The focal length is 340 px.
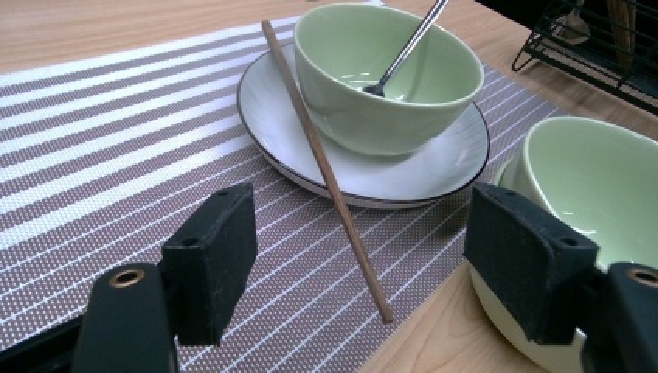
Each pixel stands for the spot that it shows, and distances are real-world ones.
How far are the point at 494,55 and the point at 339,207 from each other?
34.6 centimetres

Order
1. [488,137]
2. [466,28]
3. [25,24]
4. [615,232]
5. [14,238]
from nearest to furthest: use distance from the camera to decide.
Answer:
[14,238] < [615,232] < [488,137] < [25,24] < [466,28]

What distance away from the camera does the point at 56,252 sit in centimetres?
16.9

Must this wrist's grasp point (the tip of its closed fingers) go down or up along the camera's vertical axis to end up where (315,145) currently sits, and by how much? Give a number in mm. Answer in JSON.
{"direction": "up", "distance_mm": 32}

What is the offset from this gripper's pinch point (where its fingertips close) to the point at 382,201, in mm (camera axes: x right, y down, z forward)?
(19, 0, 71)

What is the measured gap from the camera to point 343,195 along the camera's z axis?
0.18 meters

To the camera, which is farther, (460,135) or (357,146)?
(460,135)

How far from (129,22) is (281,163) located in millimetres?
247

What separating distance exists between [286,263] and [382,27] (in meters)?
0.19

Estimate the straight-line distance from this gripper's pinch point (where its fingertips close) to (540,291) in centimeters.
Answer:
5.7

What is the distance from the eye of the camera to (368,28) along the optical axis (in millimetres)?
252

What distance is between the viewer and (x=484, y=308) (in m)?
0.17

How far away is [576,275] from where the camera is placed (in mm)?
67

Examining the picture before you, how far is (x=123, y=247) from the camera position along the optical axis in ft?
0.58

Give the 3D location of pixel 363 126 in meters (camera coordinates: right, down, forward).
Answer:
(0.020, -0.035, 0.195)

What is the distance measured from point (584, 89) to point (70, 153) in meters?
0.50

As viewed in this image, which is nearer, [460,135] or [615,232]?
[615,232]

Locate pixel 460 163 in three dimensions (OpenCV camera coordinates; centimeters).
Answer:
(9.1, -1.6, 23.5)

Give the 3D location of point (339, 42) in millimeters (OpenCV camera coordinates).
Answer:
(7, -106, 247)

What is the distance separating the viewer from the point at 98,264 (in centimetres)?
16.8

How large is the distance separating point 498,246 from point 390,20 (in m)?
0.22

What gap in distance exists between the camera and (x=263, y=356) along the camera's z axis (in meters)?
0.15

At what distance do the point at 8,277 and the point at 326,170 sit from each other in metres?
0.16

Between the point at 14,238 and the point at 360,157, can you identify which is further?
the point at 360,157

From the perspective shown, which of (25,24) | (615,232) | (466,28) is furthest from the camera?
(466,28)

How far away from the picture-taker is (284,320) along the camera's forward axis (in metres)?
0.17

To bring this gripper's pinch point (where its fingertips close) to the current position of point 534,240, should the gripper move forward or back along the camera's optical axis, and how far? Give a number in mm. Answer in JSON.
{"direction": "back", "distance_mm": 41}
